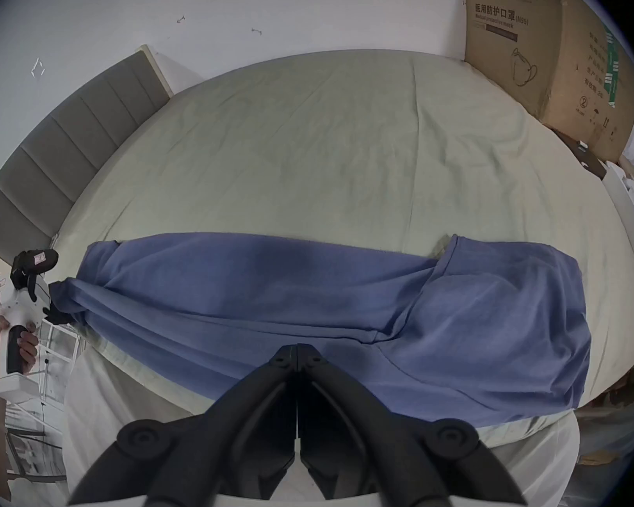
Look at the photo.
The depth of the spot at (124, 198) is 33.2 cm.
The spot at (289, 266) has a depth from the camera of 19.4 cm.
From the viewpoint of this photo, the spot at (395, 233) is 20.5 cm away.
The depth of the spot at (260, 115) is 38.0 cm.
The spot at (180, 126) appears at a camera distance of 46.5 cm.
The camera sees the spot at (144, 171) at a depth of 36.9 cm.
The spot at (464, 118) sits 30.3 cm from the camera.
